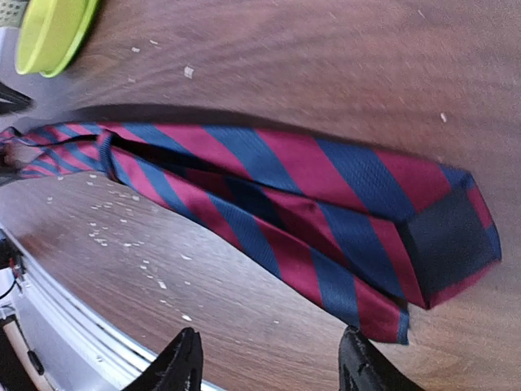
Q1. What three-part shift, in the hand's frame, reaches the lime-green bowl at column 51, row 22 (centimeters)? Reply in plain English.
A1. 19.1 cm to the left, 16.2 cm up and 14.5 cm forward in the hand's frame.

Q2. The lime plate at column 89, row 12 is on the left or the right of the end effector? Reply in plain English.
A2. Confirmed: left.

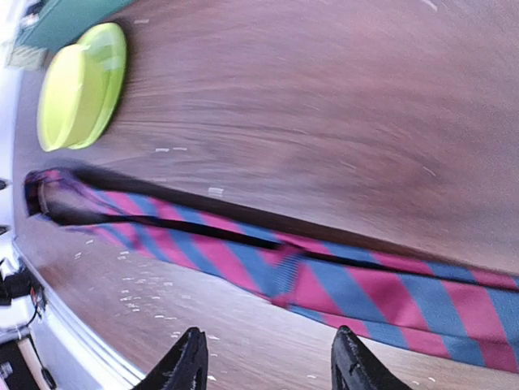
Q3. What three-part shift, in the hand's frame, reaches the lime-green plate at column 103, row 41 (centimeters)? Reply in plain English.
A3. 18.6 cm to the left, 14.8 cm up and 23.1 cm forward in the hand's frame.

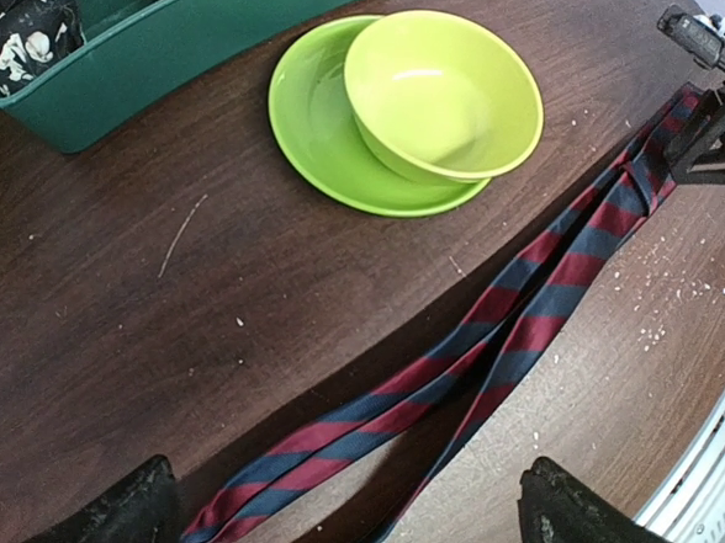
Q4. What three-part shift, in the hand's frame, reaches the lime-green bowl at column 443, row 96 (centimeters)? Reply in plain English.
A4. 5.9 cm to the right, 8.8 cm up and 20.9 cm forward in the hand's frame.

